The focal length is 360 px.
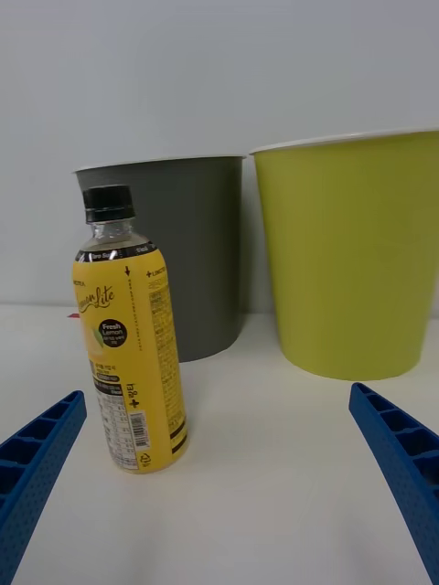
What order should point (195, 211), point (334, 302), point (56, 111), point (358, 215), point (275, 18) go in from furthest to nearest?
point (56, 111), point (275, 18), point (195, 211), point (334, 302), point (358, 215)

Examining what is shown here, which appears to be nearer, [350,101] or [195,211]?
[195,211]

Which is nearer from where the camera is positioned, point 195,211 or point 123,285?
point 123,285

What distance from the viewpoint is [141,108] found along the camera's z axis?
0.503 m

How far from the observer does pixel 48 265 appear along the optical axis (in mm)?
645

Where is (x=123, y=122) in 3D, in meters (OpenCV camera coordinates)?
(-0.138, -0.247, 0.517)

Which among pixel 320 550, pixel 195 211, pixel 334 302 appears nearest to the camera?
pixel 320 550

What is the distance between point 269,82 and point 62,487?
48.4 centimetres

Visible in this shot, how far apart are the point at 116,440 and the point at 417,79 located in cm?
48.5

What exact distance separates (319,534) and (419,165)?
0.270 metres

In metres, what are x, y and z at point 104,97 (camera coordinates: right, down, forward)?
(-0.163, -0.281, 0.510)

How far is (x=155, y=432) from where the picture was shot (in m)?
0.257

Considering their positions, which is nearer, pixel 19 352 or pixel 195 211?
pixel 195 211

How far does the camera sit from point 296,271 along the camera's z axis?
349 millimetres

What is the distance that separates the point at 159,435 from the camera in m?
0.259

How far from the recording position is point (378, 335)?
0.340 m

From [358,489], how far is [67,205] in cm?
56.5

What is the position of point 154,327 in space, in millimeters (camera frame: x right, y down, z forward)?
(-43, 23, 239)

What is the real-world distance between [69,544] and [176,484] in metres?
0.073

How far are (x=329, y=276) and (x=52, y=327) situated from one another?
447 millimetres

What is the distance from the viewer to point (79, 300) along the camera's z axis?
0.229 m

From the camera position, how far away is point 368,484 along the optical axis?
240mm

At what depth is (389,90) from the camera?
415mm
